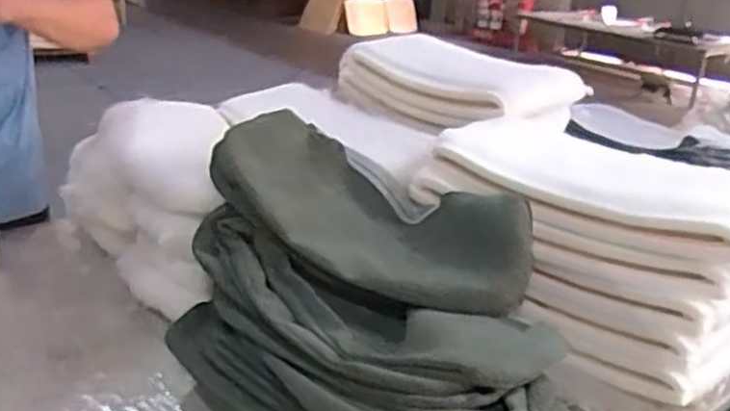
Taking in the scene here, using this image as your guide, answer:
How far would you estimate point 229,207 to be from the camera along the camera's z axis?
0.920 metres

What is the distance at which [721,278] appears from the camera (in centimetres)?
83.5

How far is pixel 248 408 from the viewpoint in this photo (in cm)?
75.4

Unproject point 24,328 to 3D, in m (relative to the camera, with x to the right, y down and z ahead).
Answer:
(-0.477, 0.174, 1.034)

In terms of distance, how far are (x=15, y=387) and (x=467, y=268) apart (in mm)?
565

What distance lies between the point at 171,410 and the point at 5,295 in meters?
0.415

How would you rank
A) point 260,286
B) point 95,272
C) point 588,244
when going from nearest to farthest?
point 260,286 < point 588,244 < point 95,272

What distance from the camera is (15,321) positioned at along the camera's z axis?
3.469 feet

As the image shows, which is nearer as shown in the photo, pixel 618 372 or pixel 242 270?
pixel 242 270

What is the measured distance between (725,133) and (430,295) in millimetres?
1549

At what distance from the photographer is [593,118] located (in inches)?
74.37

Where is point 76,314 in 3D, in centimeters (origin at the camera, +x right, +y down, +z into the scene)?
(-42.0, 16.0, 107.5)

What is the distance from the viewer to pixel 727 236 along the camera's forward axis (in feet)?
2.656

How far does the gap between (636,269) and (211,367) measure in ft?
1.720

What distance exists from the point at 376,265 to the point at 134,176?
15.74 inches

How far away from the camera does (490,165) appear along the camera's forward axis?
101.1cm

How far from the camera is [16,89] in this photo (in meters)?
1.198

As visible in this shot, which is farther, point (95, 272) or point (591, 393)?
point (95, 272)

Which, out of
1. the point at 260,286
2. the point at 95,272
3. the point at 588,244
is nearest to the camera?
the point at 260,286

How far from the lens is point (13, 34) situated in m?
1.143

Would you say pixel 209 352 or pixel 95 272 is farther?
pixel 95 272

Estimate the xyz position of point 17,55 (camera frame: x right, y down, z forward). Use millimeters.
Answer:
(-545, -235, 1168)

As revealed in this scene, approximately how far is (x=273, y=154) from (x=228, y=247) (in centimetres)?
16.0
